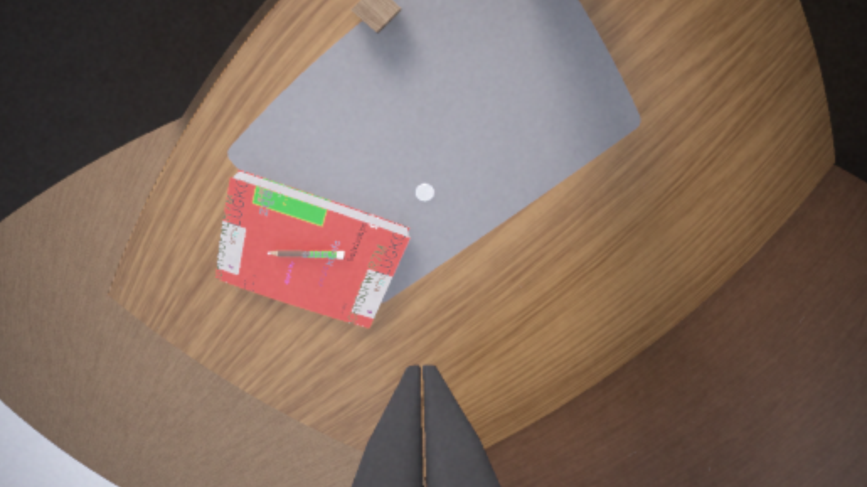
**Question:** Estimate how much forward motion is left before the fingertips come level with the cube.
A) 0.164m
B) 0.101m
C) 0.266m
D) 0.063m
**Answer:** C)

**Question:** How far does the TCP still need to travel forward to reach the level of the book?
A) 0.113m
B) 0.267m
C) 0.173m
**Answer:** B)

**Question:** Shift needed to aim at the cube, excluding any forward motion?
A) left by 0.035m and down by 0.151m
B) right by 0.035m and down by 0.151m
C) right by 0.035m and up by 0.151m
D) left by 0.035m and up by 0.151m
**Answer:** D)

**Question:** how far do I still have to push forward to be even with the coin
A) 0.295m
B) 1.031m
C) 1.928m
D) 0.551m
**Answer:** A)

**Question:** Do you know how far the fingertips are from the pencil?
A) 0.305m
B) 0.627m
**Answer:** A)

